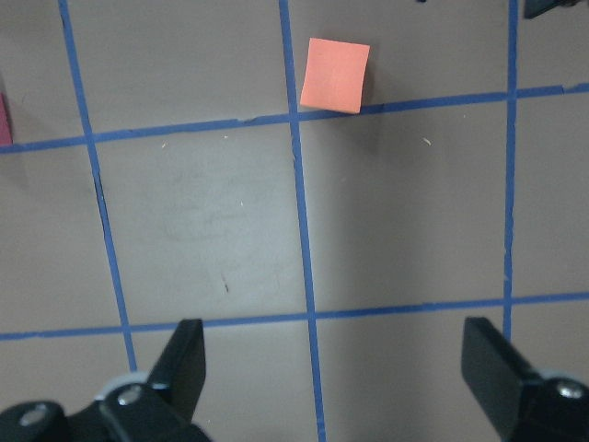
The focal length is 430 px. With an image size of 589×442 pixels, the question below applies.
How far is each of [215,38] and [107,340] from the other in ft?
1.283

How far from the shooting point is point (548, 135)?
1.555 feet

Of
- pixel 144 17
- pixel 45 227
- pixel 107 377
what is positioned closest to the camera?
pixel 144 17

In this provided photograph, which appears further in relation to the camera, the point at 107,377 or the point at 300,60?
the point at 107,377

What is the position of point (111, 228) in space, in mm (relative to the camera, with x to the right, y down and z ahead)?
(-225, 10, 513)

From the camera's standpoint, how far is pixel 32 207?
51.2 cm

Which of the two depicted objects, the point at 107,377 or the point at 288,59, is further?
the point at 107,377

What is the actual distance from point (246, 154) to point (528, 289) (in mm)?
370

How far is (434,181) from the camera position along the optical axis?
487 millimetres

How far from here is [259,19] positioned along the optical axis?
1.523 feet

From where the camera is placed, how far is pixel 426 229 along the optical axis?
497 mm

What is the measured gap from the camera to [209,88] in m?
0.478

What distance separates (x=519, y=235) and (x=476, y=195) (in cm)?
7.0

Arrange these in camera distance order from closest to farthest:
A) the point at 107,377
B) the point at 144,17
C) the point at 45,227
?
1. the point at 144,17
2. the point at 45,227
3. the point at 107,377

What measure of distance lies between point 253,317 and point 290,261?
86 mm

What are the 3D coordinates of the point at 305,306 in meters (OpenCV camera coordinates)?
(0.008, 0.105, 0.521)

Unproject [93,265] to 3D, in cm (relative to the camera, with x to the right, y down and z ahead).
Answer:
(-25.2, 5.6, 52.3)

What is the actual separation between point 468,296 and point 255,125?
322 mm

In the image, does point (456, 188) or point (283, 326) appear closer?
point (456, 188)

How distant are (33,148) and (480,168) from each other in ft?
1.701

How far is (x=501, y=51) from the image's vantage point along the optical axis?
0.461 m

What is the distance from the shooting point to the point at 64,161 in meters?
0.500

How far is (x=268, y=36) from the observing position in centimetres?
46.7
